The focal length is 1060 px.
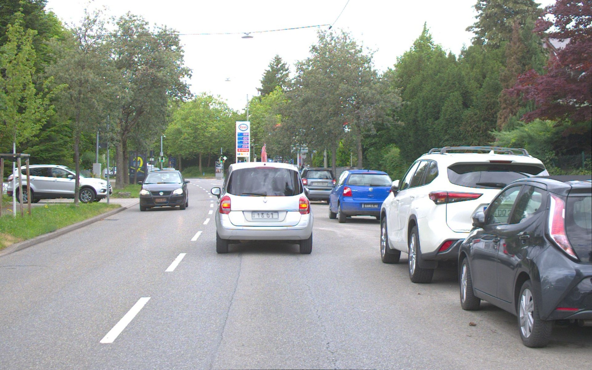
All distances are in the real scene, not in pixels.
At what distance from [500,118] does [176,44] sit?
25.2 m

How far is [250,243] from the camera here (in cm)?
1711

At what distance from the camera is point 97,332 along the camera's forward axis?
10014 millimetres

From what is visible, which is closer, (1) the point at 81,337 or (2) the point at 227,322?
(1) the point at 81,337

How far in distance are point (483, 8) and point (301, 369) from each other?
190 feet

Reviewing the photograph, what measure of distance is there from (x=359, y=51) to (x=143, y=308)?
35.5 m

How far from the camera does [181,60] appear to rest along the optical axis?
61.3 metres

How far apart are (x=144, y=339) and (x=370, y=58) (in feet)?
121

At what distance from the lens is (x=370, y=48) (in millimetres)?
45471

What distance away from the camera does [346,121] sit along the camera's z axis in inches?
1771

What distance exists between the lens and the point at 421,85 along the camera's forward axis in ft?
162

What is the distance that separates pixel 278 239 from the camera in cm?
1711

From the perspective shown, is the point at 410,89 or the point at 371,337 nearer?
the point at 371,337

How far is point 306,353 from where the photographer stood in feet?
28.7

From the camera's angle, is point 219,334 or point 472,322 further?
point 472,322

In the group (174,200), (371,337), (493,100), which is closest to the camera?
(371,337)

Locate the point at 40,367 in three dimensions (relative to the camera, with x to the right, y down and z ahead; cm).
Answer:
(-198, 145, 827)

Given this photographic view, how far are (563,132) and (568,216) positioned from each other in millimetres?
22497

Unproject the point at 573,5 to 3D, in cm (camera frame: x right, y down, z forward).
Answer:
(718, -449, 2711)

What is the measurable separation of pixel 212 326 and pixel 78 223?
18026 millimetres

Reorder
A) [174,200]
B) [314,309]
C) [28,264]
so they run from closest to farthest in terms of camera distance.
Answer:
[314,309]
[28,264]
[174,200]

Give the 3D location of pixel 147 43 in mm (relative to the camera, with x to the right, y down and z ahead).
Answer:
(-8295, -7788, 59970)

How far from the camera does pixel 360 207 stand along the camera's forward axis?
28.6 metres
